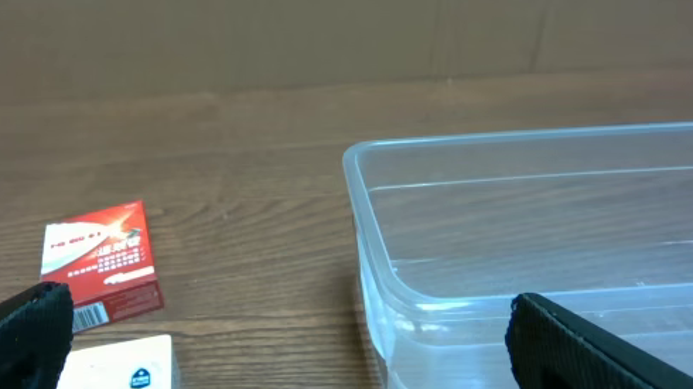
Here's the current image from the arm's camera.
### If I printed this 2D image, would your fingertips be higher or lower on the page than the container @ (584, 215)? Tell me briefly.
The fingertips are lower in the 2D image.

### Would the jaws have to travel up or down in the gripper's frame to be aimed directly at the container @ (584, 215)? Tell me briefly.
It's down.

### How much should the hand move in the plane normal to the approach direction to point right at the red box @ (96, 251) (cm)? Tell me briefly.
You'd move 13.2 cm to the left and 13.0 cm down.

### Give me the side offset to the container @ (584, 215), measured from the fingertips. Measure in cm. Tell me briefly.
Should be 24.2 cm to the right.

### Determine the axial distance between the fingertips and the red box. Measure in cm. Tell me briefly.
18.1 cm from the fingertips.

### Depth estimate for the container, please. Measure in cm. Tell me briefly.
Depth: 37.1 cm.

